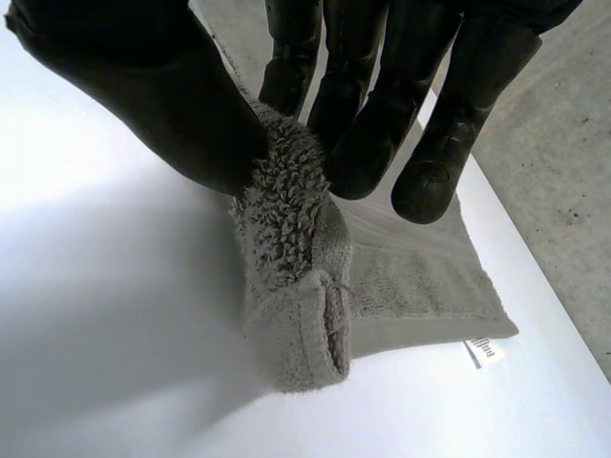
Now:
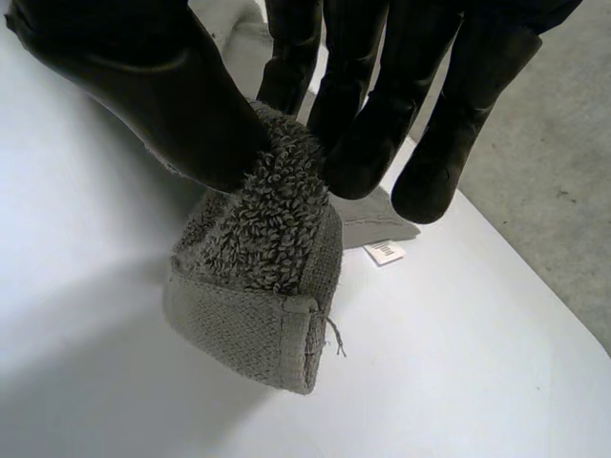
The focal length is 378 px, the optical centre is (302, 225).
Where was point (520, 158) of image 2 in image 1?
out of view
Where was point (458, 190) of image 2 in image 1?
[558, 299]
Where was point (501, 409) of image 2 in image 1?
out of view
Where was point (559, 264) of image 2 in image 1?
out of view
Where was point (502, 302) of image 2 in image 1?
out of view
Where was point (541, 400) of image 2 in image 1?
out of view
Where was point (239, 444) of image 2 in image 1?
out of view
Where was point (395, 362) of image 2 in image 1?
out of view
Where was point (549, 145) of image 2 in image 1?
out of view
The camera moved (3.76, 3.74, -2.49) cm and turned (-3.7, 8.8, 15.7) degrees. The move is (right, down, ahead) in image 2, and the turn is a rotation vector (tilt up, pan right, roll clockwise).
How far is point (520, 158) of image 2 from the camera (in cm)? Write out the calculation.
Match in image 1: out of view, so can't triangulate
Depth by eye ~ 57.6 cm
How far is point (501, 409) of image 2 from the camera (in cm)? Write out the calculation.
Match in image 1: out of view, so can't triangulate
Depth by eye ~ 30.7 cm
